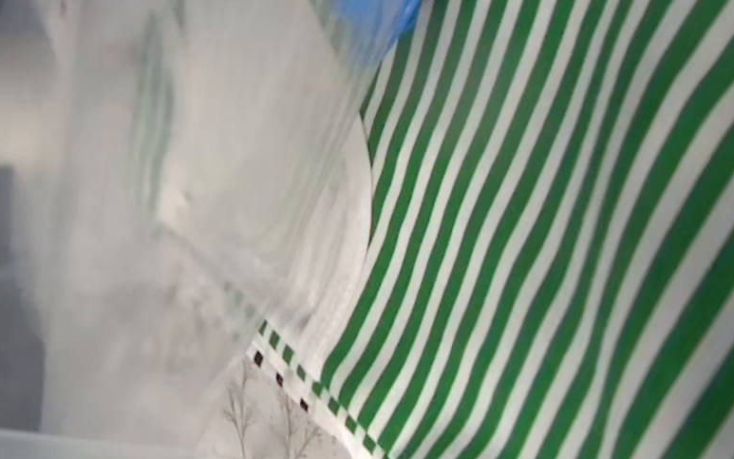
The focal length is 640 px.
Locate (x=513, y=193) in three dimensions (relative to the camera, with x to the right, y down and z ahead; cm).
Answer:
(3.9, -0.9, 16.3)

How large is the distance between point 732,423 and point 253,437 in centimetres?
22.5

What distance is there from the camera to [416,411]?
0.648ft

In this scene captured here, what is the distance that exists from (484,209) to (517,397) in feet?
0.156

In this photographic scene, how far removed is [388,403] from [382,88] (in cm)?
9.2

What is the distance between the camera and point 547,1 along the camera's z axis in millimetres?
150

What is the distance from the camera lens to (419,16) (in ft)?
0.581

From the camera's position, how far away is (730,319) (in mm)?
122

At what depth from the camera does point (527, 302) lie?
16.2cm

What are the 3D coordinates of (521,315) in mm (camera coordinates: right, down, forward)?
(41, 21, 163)

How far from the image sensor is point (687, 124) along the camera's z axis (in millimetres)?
126

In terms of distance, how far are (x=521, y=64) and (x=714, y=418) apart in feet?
0.291

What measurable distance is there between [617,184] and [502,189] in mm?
34

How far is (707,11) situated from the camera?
122 mm

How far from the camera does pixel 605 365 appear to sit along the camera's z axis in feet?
0.470

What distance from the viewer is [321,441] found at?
261mm

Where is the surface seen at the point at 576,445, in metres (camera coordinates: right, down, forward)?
(0.051, 0.049, 0.150)
